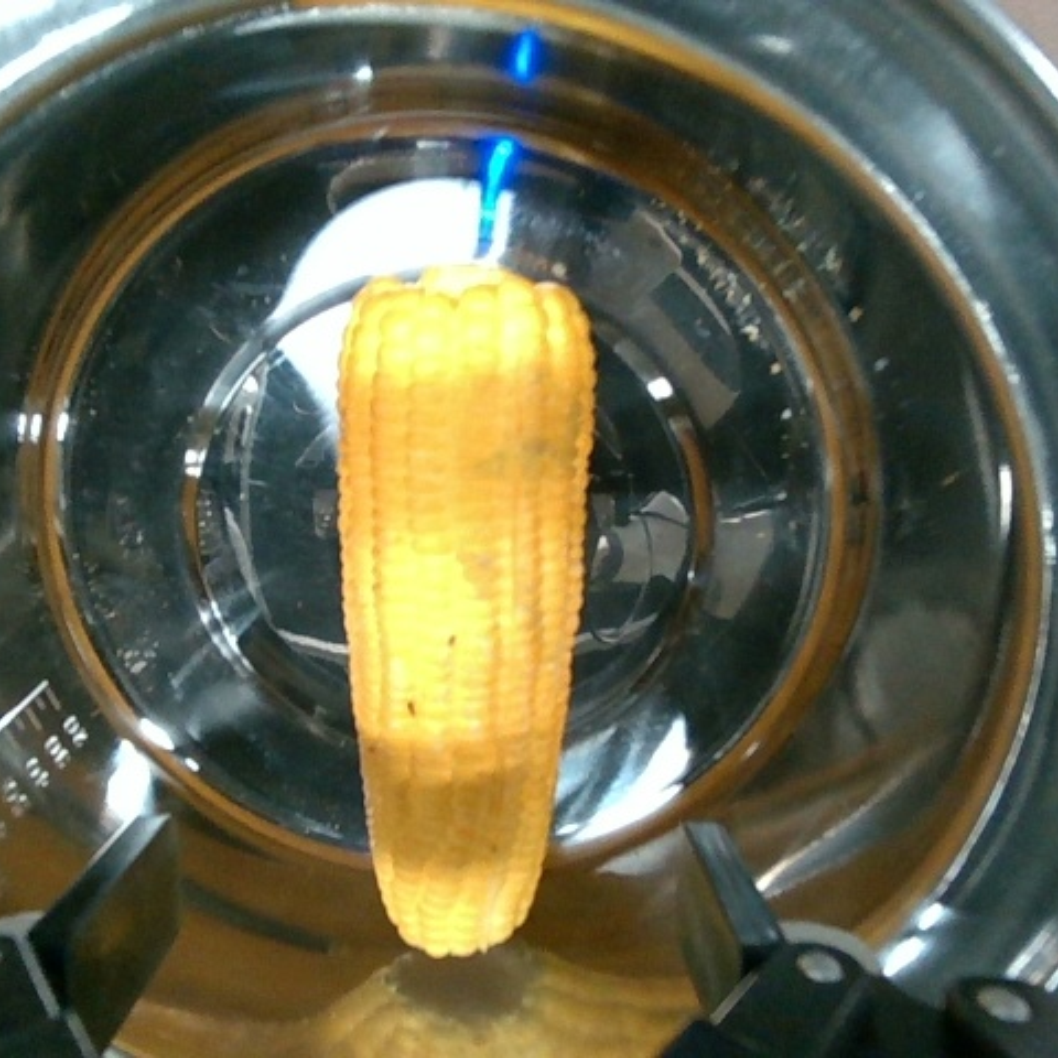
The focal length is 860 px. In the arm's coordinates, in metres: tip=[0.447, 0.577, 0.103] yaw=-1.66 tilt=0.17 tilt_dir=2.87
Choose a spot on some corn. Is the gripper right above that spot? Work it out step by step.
Corn: pixel (461, 686)
Spot straight below the gripper: (441, 806)
Error right in the picture ≈ 0.005 m
Error up in the picture ≈ 0.029 m
Picture right, in the arm's axes = (cos(yaw), sin(yaw)) = (cos(-1.66), sin(-1.66)) = (-0.089, -0.996)
Picture up, in the arm's axes = (-sin(yaw), cos(yaw)) = (0.996, -0.089)
Move = error right * picture right + error up * picture up = 0.005 * (-0.089, -0.996) + 0.029 * (0.996, -0.089) = (0.028, -0.008) m
Target = tip + move = (0.447, 0.577) + (0.028, -0.008) = (0.475, 0.569) m
Length of the move = sqrt(0.028^2 + (-0.008)^2) = 0.029 m
Lined up (within 0.02 m)? 0.029 >= 0.02, so no
